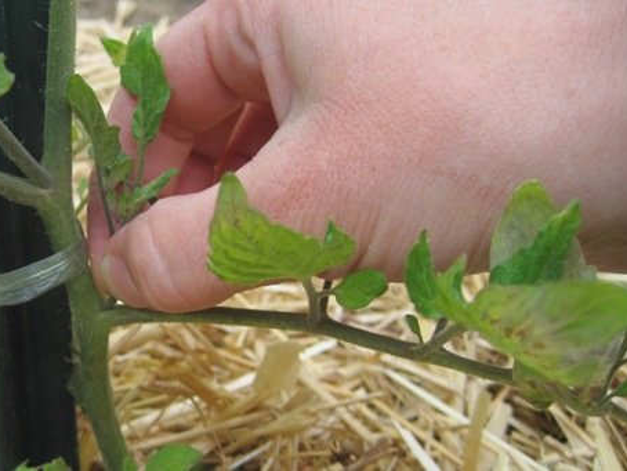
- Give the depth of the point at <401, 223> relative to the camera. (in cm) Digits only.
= 49.7
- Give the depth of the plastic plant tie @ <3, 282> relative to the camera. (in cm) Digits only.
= 54.1
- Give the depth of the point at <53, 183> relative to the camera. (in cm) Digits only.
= 52.1
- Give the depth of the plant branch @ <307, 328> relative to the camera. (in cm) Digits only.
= 49.6
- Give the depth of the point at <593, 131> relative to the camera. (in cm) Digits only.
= 48.8
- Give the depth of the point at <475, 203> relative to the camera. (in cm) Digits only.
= 49.1
